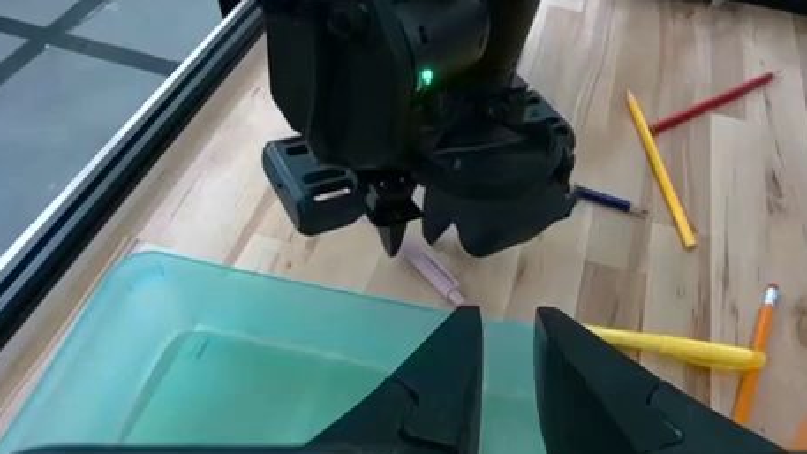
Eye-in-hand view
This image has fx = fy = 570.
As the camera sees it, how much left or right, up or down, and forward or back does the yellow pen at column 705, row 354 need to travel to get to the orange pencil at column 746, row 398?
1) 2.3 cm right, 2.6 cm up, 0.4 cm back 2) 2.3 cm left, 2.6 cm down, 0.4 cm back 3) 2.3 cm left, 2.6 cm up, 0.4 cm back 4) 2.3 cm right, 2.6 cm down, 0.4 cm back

4) 2.3 cm right, 2.6 cm down, 0.4 cm back

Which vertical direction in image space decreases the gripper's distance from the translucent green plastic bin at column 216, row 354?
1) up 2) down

2) down

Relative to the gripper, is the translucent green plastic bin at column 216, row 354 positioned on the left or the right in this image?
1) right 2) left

2) left

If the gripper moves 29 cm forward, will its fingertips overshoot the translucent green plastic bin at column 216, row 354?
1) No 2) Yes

2) Yes

